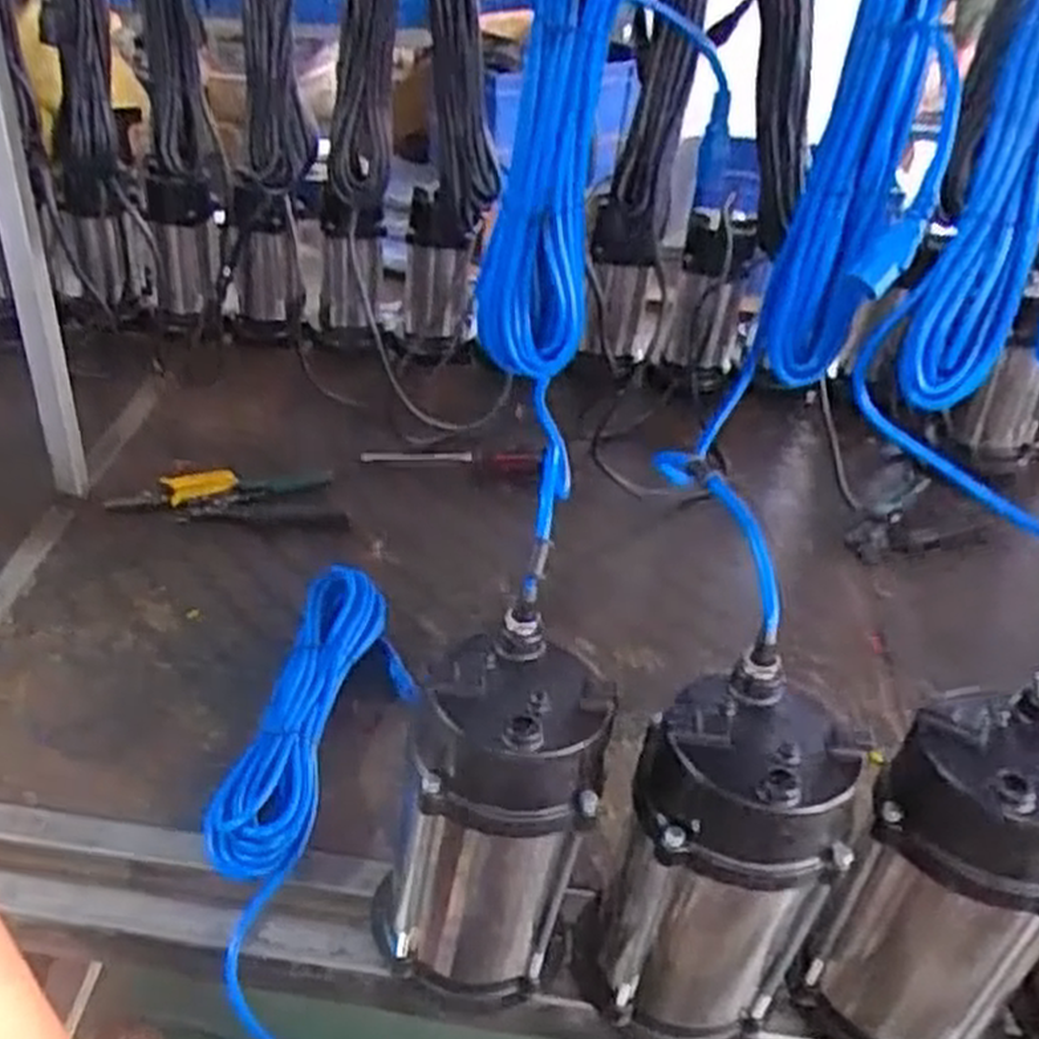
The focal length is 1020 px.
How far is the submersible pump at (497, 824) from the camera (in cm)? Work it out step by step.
Edges: (536, 606), (461, 996)
Real size: about 26.2 cm
Size in pixels = sqrt((536 - 461)^2 + (996 - 606)^2) = 397 px
Distance from the camera = focal length * real size / size in pixels = 1020 * 26.2 / 397 = 67.3 cm
